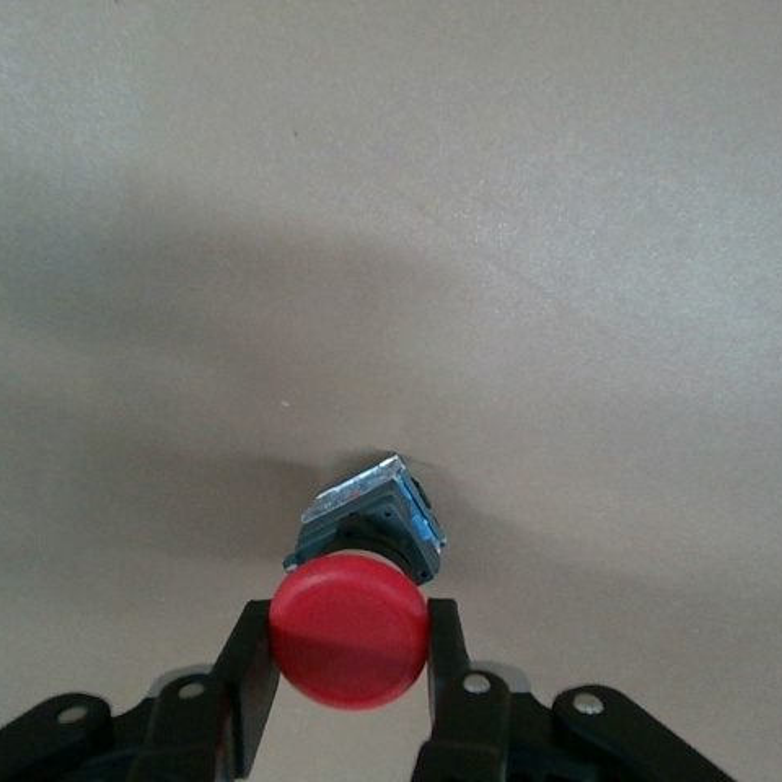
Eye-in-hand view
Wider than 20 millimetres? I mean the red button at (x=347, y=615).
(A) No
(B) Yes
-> B
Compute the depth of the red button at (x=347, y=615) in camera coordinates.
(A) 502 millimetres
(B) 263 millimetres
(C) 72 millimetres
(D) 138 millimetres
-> D
